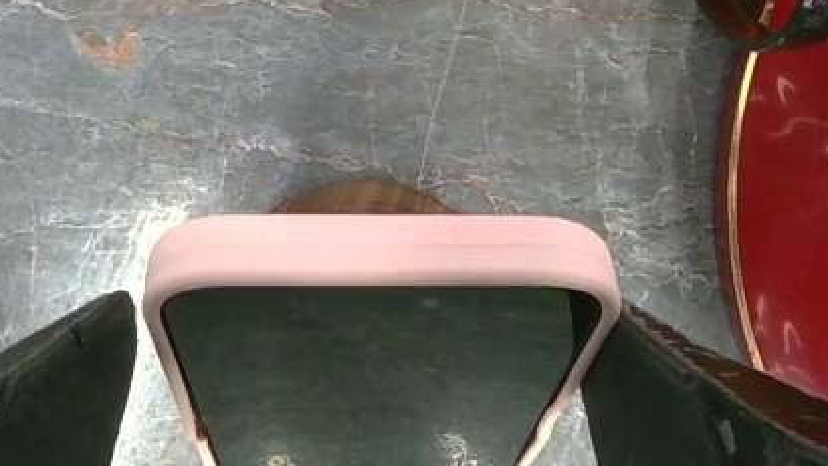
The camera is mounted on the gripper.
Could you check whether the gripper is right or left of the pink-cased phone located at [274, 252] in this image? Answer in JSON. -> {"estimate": "right"}
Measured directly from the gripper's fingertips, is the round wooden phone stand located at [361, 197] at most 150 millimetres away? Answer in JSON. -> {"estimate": true}
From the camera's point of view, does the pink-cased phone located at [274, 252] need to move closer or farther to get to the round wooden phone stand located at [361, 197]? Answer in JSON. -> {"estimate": "farther"}
